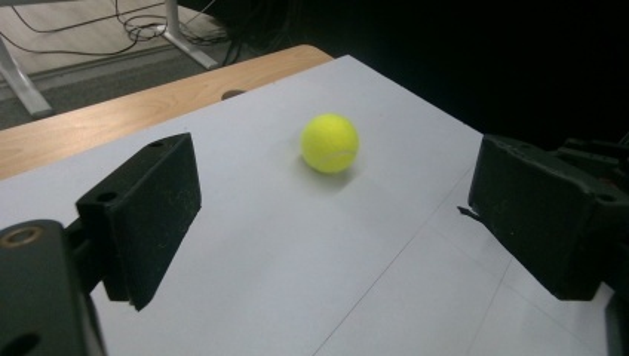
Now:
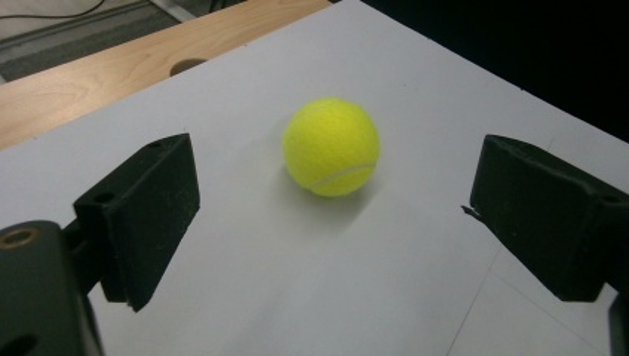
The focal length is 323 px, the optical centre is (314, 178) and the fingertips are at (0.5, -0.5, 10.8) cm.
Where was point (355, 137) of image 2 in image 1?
[343, 133]
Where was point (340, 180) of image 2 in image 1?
[333, 159]
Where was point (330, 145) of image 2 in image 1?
[328, 137]
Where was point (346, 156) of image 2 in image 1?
[338, 144]
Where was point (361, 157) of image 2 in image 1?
[346, 146]
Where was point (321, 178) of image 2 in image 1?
[322, 157]
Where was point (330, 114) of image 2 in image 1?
[329, 120]
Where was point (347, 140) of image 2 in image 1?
[339, 135]
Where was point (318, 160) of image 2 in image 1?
[321, 146]
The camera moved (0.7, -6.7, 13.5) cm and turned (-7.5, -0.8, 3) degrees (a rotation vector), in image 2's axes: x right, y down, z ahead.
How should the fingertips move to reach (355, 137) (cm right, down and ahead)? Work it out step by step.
In image 1: (343, 133)
Lens distortion: small
Without the rotation = (343, 133) rotated by (7.5, 0.8, -3) degrees = (345, 87)
Parallax in y = 87 - 137 = -50 px
Pixels from centre = 87 - 178 = -91 px
Depth = (focal length × move down - pixels from centre × move ahead) / parallax = (323 × (-6.7) - (-91) × 13.5) / (-50) = (-2164.1 - (-1228.5)) / (-50) = -935.6 / (-50) = 18.7 cm
Right of the camera = (x - centre x) × depth / focal length = (355 - 314) × 18.7 / 323 = 2.4 cm
Down from the camera = (y - centre y) × depth / focal length = (137 - 178) × 18.7 / 323 = -2.4 cm
From the fingertips = (right, down, depth) - fingertips = (2.4, -2.4, 18.7) - (0.5, -0.5, 10.8) = (1.9, -1.9, 7.9) cm
If I closed now, would that point be between the fingertips? no
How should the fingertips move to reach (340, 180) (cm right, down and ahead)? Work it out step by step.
In image 1: (333, 159)
Lens distortion: small
Without the rotation = (333, 159) rotated by (7.5, 0.8, -3) degrees = (336, 115)
Parallax in y = 115 - 180 = -65 px
Pixels from centre = 115 - 178 = -63 px
Depth = (focal length × move down - pixels from centre × move ahead) / parallax = (323 × (-6.7) - (-63) × 13.5) / (-65) = (-2164.1 - (-850.5)) / (-65) = -1313.6 / (-65) = 20.2 cm
Right of the camera = (x - centre x) × depth / focal length = (340 - 314) × 20.2 / 323 = 1.6 cm
Down from the camera = (y - centre y) × depth / focal length = (180 - 178) × 20.2 / 323 = 0.1 cm
From the fingertips = (right, down, depth) - fingertips = (1.6, 0.1, 20.2) - (0.5, -0.5, 10.8) = (1.1, 0.6, 9.4) cm
If I closed now, would that point be between the fingertips? no
